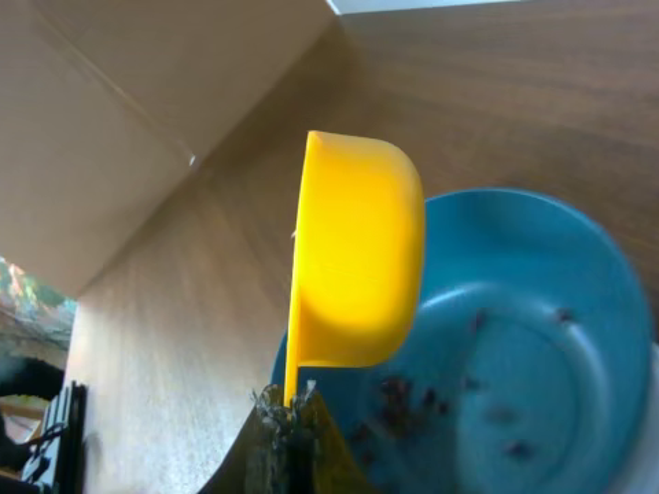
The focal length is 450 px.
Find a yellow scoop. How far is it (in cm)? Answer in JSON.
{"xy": [357, 275], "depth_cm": 9.6}
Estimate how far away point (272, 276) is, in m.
0.49
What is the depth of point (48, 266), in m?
0.91
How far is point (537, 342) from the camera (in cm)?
21.7
